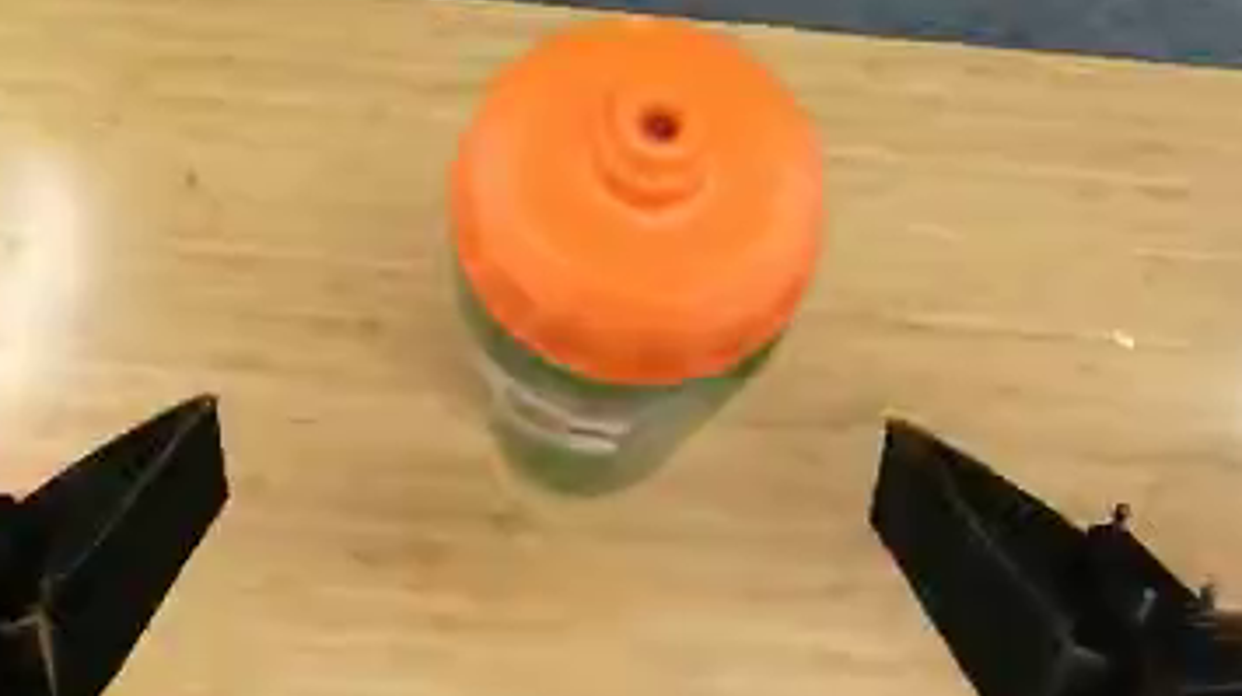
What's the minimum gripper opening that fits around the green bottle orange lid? ~6.7 centimetres
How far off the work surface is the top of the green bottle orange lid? ~21.9 centimetres
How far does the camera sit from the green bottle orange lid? ~14.3 centimetres
